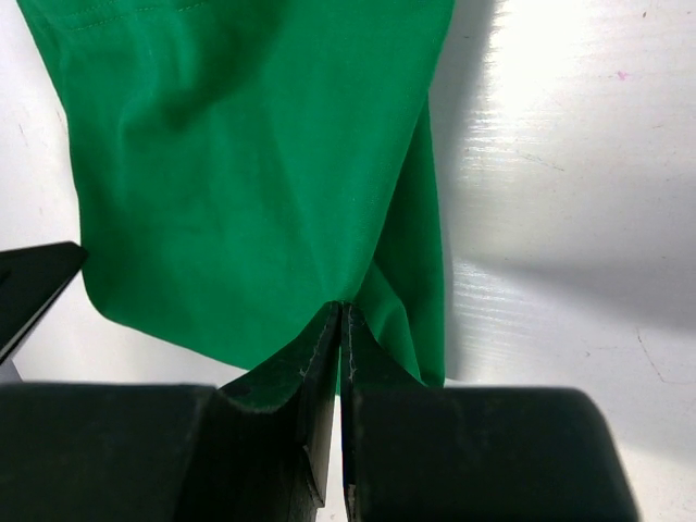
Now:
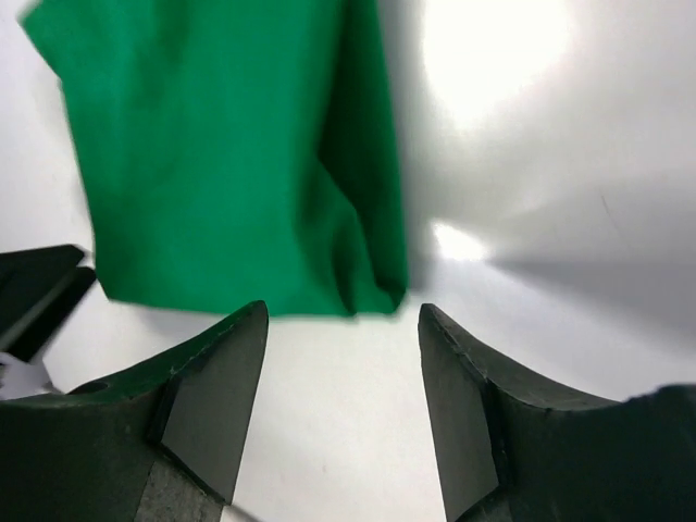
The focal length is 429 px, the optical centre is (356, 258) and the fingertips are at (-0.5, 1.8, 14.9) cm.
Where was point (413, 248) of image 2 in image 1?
[451, 345]
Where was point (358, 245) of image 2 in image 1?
[405, 335]
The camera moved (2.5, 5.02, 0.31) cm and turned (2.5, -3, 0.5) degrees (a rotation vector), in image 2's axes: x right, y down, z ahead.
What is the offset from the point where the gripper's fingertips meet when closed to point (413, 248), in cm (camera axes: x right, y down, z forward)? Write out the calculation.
Same point in image 1: (451, 345)
Lens distortion: small
Without the rotation = (451, 345) rotated by (-2.5, 3, -0.5) degrees = (477, 365)
Disparity in y = 365 − 248 = 117 px
Pixels from centre = 365 − 258 = 107 px
Depth = (focal length × move down − pixels from centre × move ahead) / disparity = (429 × 5.02 − 107 × 0.31) / 117 = (2153.58 − 33.17) / 117 = 2120.41 / 117 = 18.1 cm
Right of the camera = (x − centre x) × depth / focal length = (413 − 356) × 18.1 / 429 = 2.4 cm
Down from the camera = (y − centre y) × depth / focal length = (248 − 258) × 18.1 / 429 = -0.4 cm
From the fingertips = (right, down, depth) − fingertips = (2.4, -0.4, 18.1) − (-0.5, 1.8, 14.9) = (2.9, -2.2, 3.2) cm
Between the fingers? no
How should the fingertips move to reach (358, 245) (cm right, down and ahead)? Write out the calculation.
Same point in image 1: (405, 335)
Lens distortion: small
Without the rotation = (405, 335) rotated by (-2.5, 3, -0.5) degrees = (429, 355)
Disparity in y = 355 − 245 = 110 px
Pixels from centre = 355 − 258 = 97 px
Depth = (focal length × move down − pixels from centre × move ahead) / disparity = (429 × 5.02 − 97 × 0.31) / 110 = (2153.58 − 30.07) / 110 = 2123.51 / 110 = 19.3 cm
Right of the camera = (x − centre x) × depth / focal length = (358 − 356) × 19.3 / 429 = 0.1 cm
Down from the camera = (y − centre y) × depth / focal length = (245 − 258) × 19.3 / 429 = -0.6 cm
From the fingertips = (right, down, depth) − fingertips = (0.1, -0.6, 19.3) − (-0.5, 1.8, 14.9) = (0.6, -2.4, 4.4) cm
Between the fingers? no
